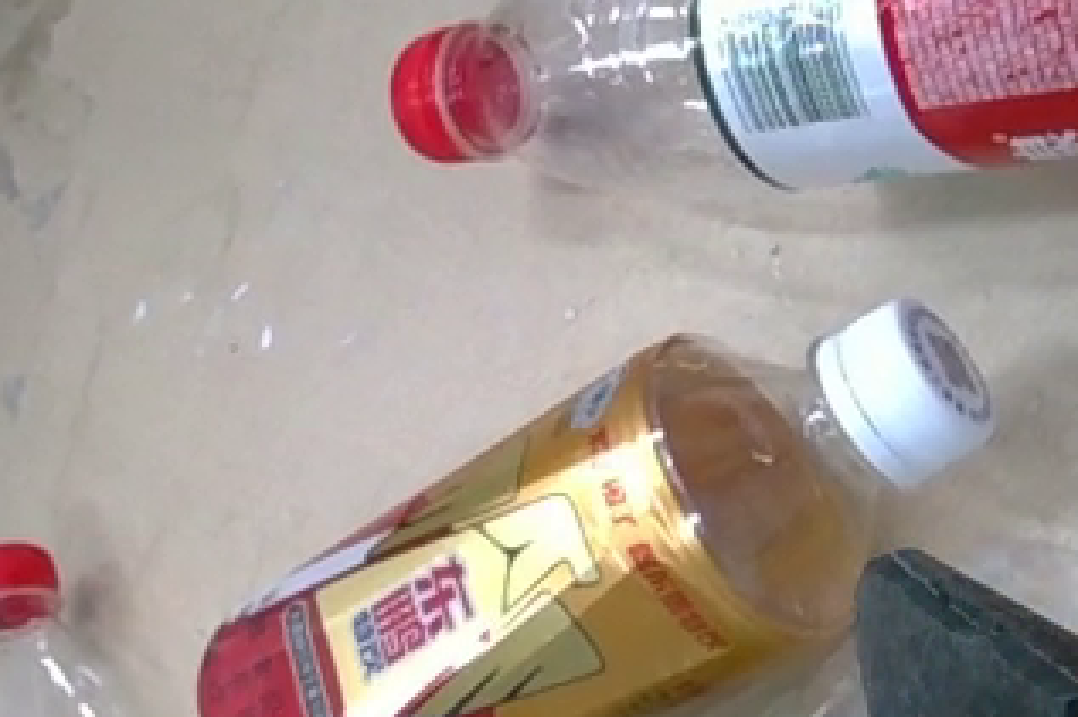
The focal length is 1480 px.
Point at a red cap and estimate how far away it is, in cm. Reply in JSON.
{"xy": [453, 79], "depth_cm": 33.9}
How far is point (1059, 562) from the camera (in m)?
0.264
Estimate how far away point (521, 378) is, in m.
0.371
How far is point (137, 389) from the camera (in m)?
0.493
